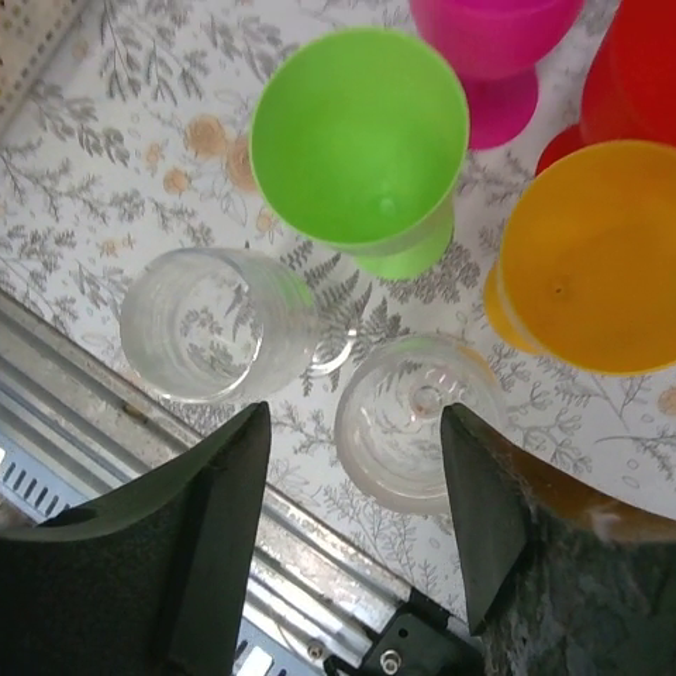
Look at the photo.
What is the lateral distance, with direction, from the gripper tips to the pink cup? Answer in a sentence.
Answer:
With respect to the gripper tips, the lateral displacement of the pink cup is 5.3cm to the right.
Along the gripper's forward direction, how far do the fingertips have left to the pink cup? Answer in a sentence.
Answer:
Along the tool axis, the pink cup sits beyond the tool tip by 14.9cm.
